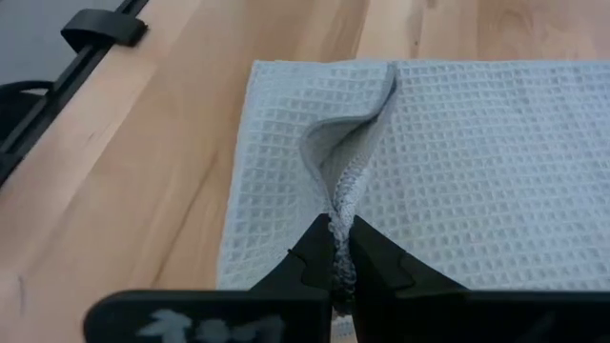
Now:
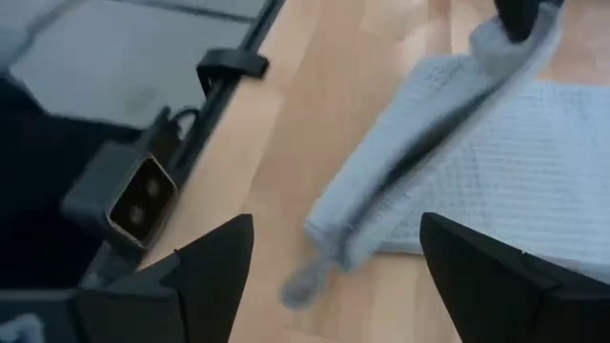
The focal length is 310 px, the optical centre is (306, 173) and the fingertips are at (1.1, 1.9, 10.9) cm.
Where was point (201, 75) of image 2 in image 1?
[67, 38]
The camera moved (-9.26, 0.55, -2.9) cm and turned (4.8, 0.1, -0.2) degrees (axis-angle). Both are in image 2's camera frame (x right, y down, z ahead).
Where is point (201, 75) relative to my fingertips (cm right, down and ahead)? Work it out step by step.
Match in image 1: (67, 38)
Lens distortion: small
With the camera's turn undone = (67, 38) rotated by (-4.8, -0.1, 0.2) degrees = (74, 67)
Parallax in x = 74 - 201 = -127 px
Pixels from centre = 74 - 306 = -232 px
Depth = (focal length × move right - pixels from centre × move ahead) / parallax = (310 × (-9.26) - (-232) × (-2.9)) / (-127) = (-2870.6 - 672.8) / (-127) = -3543.4 / (-127) = 27.9 cm
Right of the camera = (x - centre x) × depth / focal length = (201 - 306) × 27.9 / 310 = -9.4 cm
Down from the camera = (y - centre y) × depth / focal length = (75 - 173) × 27.9 / 310 = -8.8 cm
From the fingertips = (right, down, depth) - fingertips = (-9.4, -8.8, 27.9) - (1.1, 1.9, 10.9) = (-10.5, -10.7, 17.0) cm
If I closed now, would that point be between the fingertips? no
